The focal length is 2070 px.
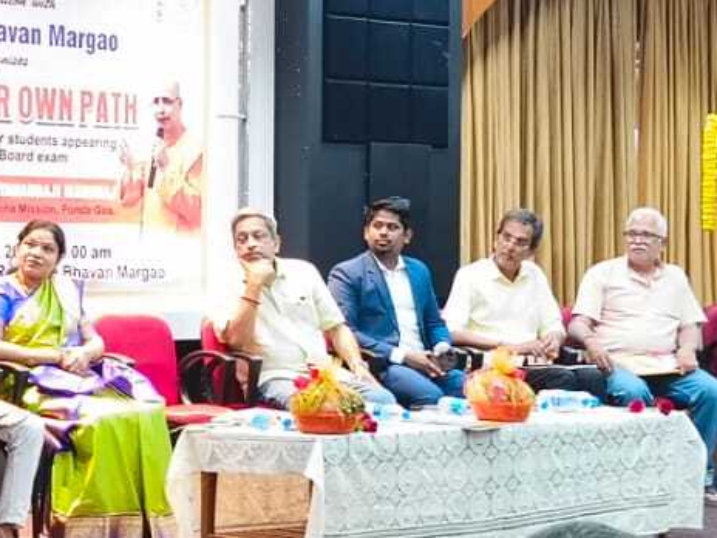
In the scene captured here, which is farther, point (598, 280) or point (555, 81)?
point (555, 81)

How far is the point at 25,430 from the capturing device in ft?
18.8

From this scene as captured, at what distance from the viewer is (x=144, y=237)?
7.51 m

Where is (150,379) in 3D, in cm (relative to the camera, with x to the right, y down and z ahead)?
(-69, 37, 688)

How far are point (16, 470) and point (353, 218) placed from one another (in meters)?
2.64

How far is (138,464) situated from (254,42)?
93.0 inches

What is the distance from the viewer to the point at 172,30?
756 centimetres

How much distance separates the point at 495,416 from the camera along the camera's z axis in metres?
6.08

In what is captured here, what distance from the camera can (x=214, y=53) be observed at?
771 centimetres

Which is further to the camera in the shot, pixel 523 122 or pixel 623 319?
pixel 523 122

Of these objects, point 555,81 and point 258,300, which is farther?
point 555,81

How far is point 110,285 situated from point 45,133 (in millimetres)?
615

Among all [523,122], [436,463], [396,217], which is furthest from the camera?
[523,122]

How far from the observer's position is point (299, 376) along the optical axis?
21.7ft

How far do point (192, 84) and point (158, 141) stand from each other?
0.86 feet

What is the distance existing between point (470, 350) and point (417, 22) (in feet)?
4.78

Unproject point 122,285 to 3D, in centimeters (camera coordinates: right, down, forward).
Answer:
(-85, 6, 744)

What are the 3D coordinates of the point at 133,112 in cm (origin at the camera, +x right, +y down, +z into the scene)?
(-81, -57, 746)

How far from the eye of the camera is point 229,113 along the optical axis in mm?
7791

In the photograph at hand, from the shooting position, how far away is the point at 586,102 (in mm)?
9812

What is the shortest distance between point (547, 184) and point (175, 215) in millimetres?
2537

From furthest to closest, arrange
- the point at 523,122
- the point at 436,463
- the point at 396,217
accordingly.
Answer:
the point at 523,122 → the point at 396,217 → the point at 436,463

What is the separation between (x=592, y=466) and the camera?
6384 millimetres
